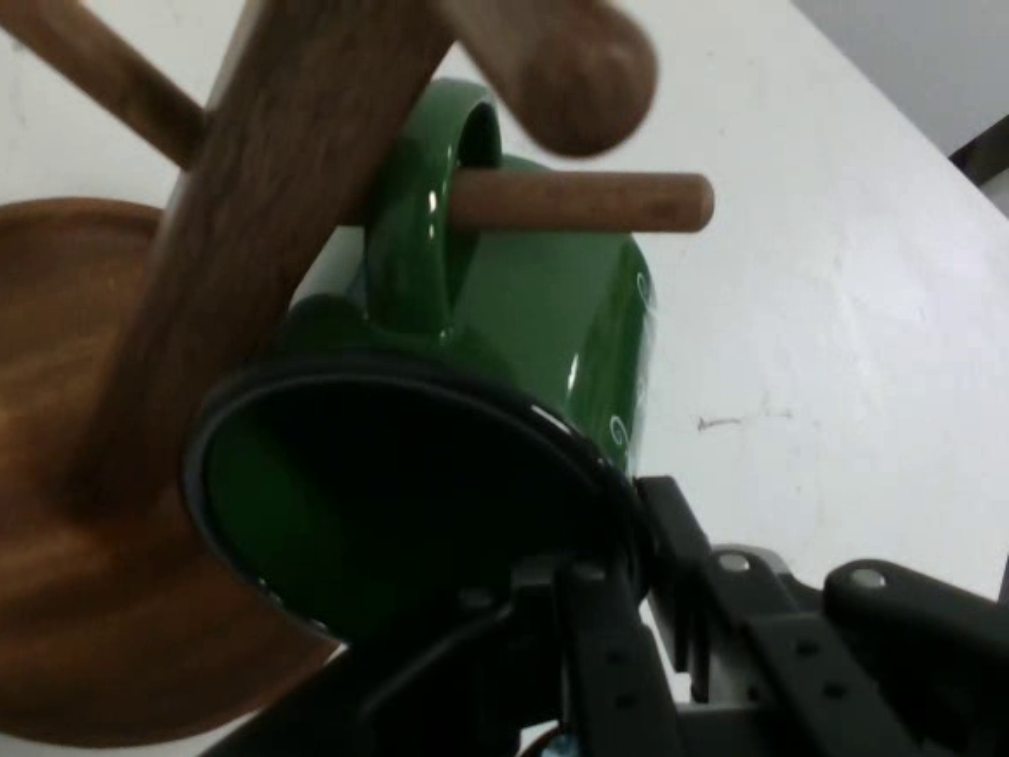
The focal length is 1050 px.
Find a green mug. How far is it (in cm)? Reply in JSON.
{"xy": [374, 467], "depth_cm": 22.8}
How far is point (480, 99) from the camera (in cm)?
18.6
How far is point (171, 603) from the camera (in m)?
0.255
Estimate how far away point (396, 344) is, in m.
0.168
